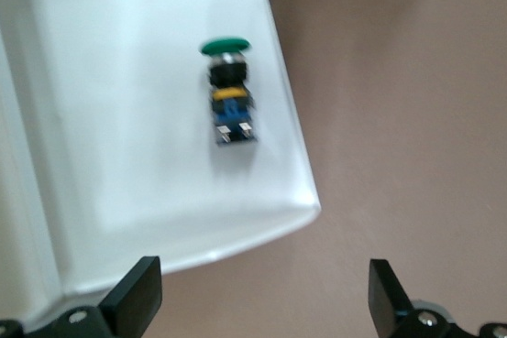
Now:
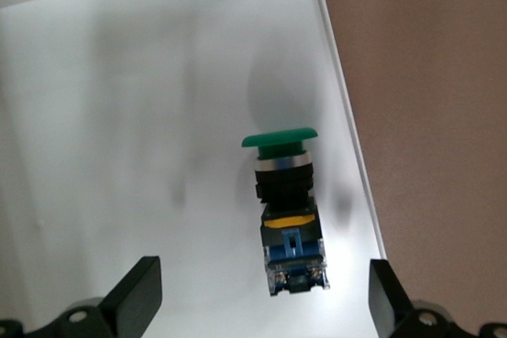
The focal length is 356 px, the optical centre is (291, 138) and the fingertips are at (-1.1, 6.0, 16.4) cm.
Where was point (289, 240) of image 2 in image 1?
[229, 108]
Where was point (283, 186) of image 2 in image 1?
[226, 74]
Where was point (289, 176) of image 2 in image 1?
[230, 68]
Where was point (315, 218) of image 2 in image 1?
[247, 95]
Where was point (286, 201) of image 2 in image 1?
[228, 84]
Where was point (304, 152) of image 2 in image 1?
[241, 55]
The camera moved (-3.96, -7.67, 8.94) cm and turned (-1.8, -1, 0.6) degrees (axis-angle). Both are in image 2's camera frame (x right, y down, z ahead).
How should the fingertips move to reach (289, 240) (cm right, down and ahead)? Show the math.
In image 1: (229, 108)
Lens distortion: small
Corrected for the turn = (229, 108) rotated by (1.8, 1, -0.6) degrees = (235, 97)
Parallax in y = 97 - 240 = -143 px
Pixels from centre = 97 - 138 = -41 px
Depth = (focal length * move down - pixels from centre * move ahead) / parallax = (356 * (-7.67) - (-41) * 8.94) / (-143) = (-2730.52 - (-366.54)) / (-143) = -2363.98 / (-143) = 16.5 cm
Right of the camera = (x - centre x) * depth / focal length = (289 - 291) * 16.5 / 356 = -0.1 cm
Down from the camera = (y - centre y) * depth / focal length = (240 - 138) * 16.5 / 356 = 4.7 cm
Offset = (right, down, depth) - fingertips = (-0.1, 4.7, 16.5) - (-1.1, 6.0, 16.4) = (1.0, -1.3, 0.1) cm
If I closed now, would that point be between the fingertips? maybe
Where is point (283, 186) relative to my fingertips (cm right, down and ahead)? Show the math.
In image 1: (226, 74)
Lens distortion: small
Corrected for the turn = (226, 74) rotated by (1.8, 1, -0.6) degrees = (231, 63)
Parallax in y = 63 - 186 = -123 px
Pixels from centre = 63 - 138 = -75 px
Depth = (focal length * move down - pixels from centre * move ahead) / parallax = (356 * (-7.67) - (-75) * 8.94) / (-123) = (-2730.52 - (-670.5)) / (-123) = -2060.02 / (-123) = 16.7 cm
Right of the camera = (x - centre x) * depth / focal length = (283 - 291) * 16.7 / 356 = -0.4 cm
Down from the camera = (y - centre y) * depth / focal length = (186 - 138) * 16.7 / 356 = 2.3 cm
Offset = (right, down, depth) - fingertips = (-0.4, 2.3, 16.7) - (-1.1, 6.0, 16.4) = (0.7, -3.7, 0.3) cm
If I closed now, would that point be between the fingertips? no
